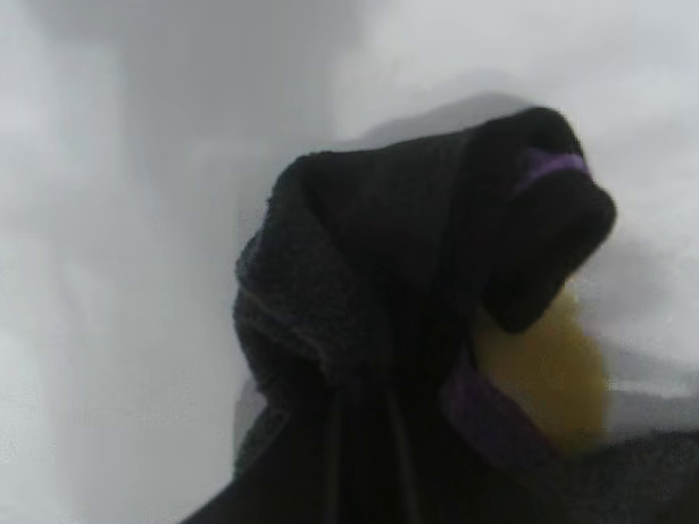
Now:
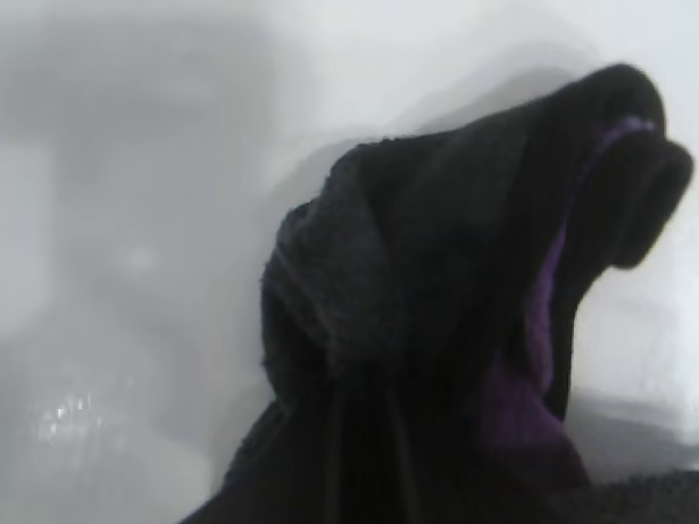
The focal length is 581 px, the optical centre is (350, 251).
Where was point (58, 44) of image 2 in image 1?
out of view
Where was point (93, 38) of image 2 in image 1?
out of view
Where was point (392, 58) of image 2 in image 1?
out of view
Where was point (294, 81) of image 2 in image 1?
out of view
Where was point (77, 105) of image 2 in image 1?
out of view
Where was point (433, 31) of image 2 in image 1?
out of view
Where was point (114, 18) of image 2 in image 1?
out of view
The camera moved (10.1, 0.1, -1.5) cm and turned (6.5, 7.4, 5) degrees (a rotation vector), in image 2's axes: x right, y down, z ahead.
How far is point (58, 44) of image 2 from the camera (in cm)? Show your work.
Match in image 1: out of view, so can't triangulate
Depth ≈ 12.8 cm
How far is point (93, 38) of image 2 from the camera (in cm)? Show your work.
Match in image 1: out of view, so can't triangulate
Depth ≈ 12.7 cm
